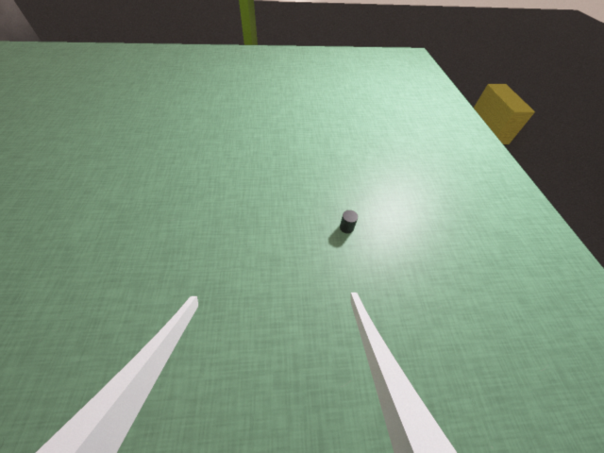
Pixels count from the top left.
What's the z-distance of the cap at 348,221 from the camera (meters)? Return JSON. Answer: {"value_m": 0.347}
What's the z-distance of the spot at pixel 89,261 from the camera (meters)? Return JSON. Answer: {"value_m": 0.328}
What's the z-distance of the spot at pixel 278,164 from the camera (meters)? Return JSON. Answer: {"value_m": 0.446}
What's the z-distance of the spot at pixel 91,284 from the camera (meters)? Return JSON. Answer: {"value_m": 0.311}
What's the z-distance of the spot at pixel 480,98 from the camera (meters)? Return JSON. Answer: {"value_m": 1.991}
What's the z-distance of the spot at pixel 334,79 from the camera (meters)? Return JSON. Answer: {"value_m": 0.629}
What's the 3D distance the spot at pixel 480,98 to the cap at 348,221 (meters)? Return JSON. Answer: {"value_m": 2.304}
